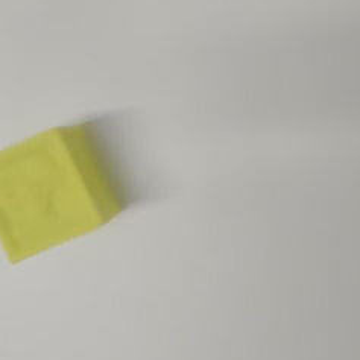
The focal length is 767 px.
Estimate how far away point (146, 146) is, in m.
0.436
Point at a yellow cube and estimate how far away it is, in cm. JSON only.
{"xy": [41, 192], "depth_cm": 39.5}
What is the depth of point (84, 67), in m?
0.428
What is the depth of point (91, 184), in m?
0.403
